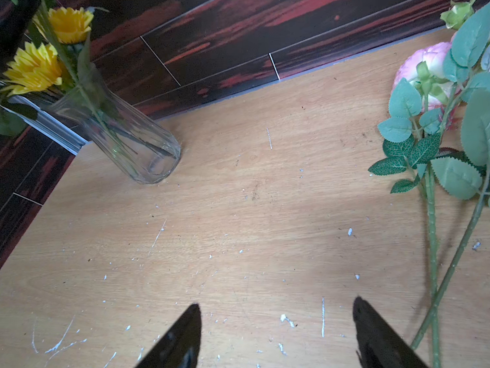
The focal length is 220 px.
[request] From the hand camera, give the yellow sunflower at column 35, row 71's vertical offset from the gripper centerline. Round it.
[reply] 9 centimetres up.
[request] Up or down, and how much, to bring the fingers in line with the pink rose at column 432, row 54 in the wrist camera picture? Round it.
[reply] 11 centimetres up.
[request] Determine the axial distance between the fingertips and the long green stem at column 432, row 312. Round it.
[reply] 6 centimetres.
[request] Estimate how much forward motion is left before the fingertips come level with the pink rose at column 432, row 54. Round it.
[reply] 24 centimetres.
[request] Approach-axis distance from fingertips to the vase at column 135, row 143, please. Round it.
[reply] 30 centimetres.
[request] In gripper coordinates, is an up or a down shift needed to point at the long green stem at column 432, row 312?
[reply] Down.
